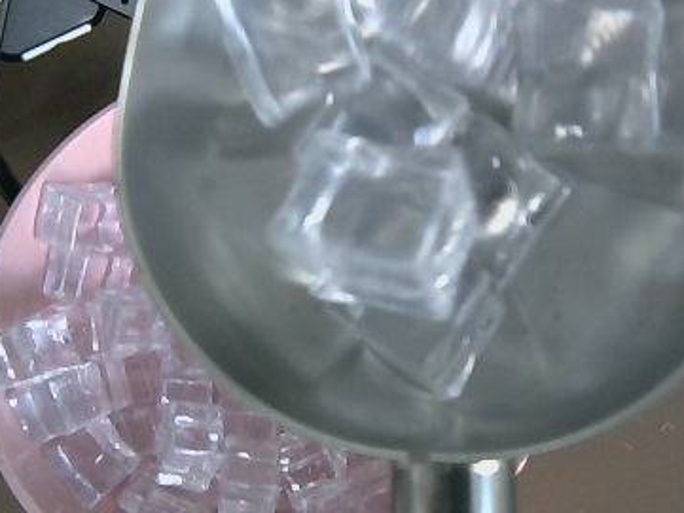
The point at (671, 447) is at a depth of 0.354 m.
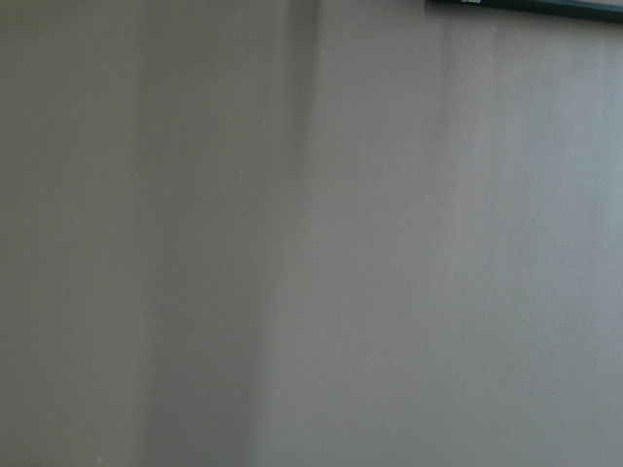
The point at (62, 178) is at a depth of 0.362 m.
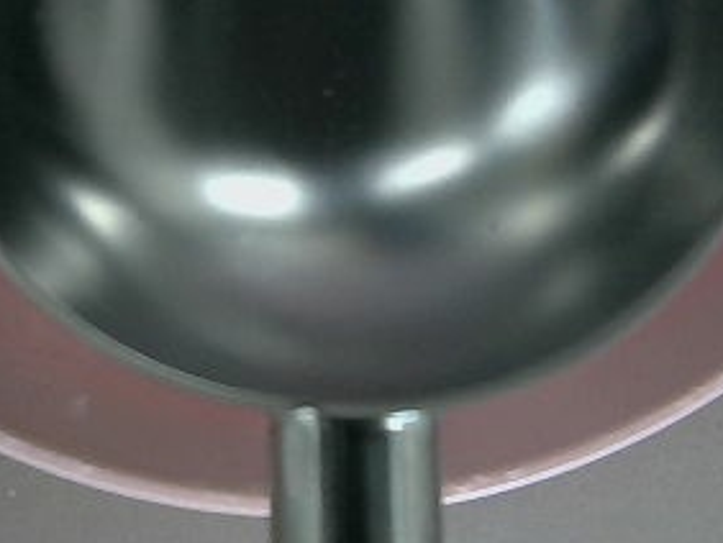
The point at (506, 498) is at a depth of 0.300 m.
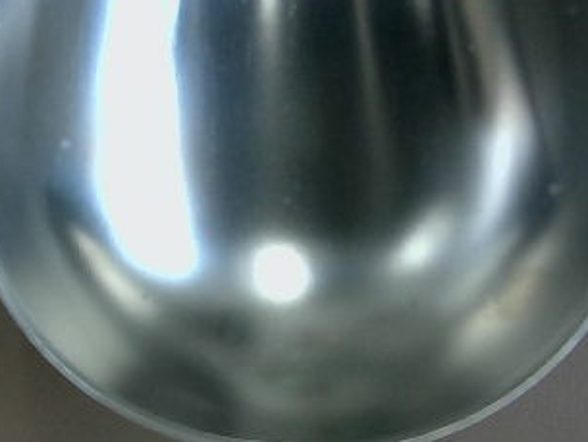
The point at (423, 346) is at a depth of 0.140 m.
